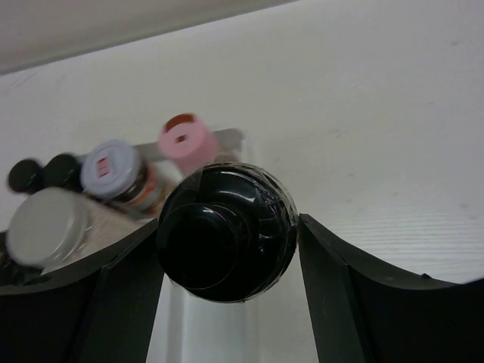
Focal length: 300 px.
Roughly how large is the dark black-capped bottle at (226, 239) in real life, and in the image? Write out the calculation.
Physical size ≈ 5.5 cm
Endpoints: (219, 301), (236, 163)
Size in pixels = sqrt((236 - 219)^2 + (301 - 163)^2) = 139 px
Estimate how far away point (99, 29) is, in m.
0.543
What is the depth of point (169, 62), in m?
0.476
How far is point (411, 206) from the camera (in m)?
0.297
